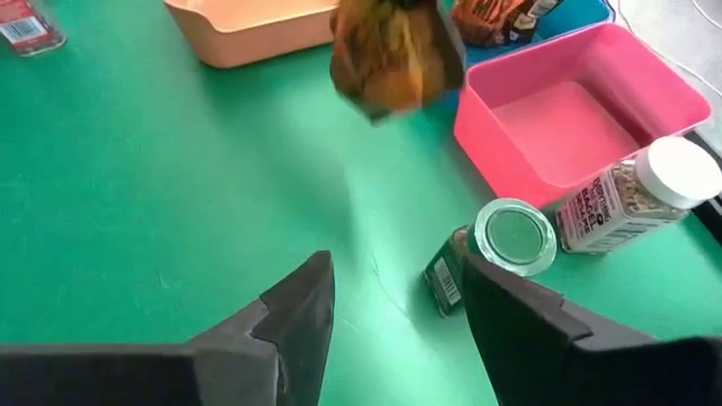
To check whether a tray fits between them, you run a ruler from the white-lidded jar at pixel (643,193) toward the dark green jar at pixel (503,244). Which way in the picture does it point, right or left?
Left.

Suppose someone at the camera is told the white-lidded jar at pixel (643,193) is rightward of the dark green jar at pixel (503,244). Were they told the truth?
Yes.

